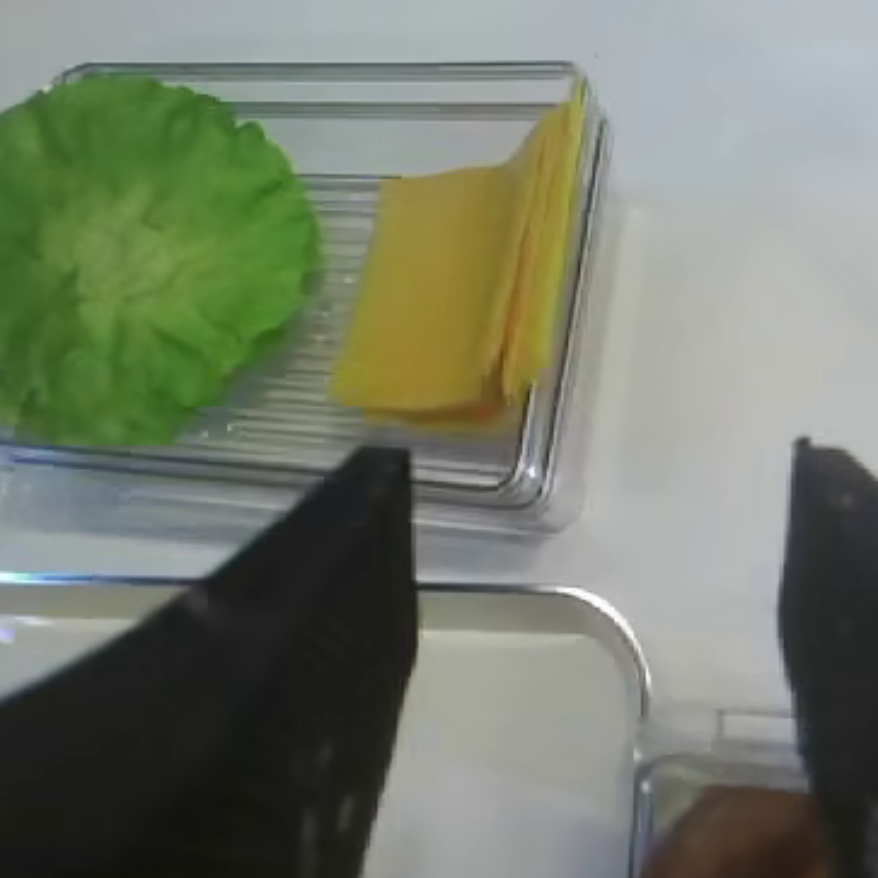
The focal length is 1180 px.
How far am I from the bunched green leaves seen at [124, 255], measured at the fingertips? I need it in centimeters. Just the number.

32.1

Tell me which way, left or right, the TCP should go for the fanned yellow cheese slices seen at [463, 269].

left

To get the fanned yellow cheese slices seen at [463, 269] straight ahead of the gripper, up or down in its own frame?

down

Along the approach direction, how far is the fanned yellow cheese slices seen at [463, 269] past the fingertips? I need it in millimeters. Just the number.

250

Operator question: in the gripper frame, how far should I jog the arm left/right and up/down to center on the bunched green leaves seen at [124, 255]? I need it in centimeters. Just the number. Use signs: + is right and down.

(-15.8, 6.7)

